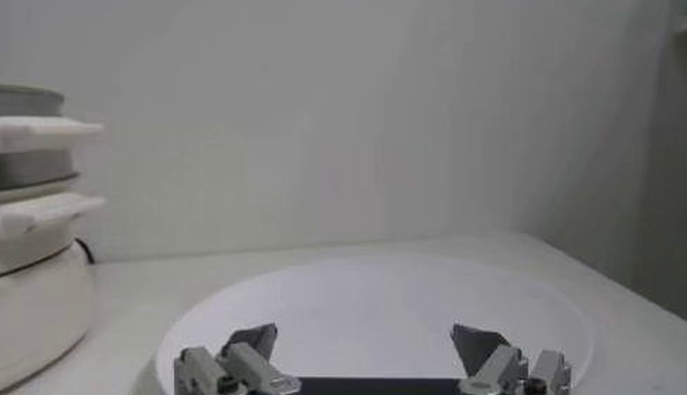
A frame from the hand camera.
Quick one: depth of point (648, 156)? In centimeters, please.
Around 76.2 cm.

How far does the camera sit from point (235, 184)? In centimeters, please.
The camera is 69.0 cm from point (235, 184).

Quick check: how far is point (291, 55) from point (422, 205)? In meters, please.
approx 0.297 m

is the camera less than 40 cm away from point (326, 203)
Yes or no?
no

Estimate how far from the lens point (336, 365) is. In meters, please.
0.346 m from the camera.

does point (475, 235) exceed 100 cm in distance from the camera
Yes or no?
no

